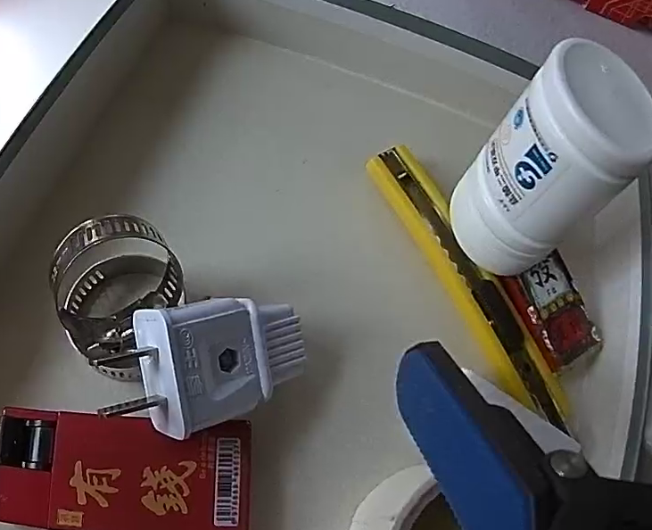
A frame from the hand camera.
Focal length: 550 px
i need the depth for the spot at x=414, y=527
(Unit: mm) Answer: 146 mm.
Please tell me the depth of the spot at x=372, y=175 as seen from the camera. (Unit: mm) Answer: 184 mm.
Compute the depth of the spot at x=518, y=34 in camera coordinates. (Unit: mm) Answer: 256 mm.
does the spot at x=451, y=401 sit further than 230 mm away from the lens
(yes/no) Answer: No.
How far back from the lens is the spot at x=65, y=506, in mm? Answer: 118 mm.
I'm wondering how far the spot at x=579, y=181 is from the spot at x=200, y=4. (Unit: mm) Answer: 156 mm.
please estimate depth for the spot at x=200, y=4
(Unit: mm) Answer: 195 mm.
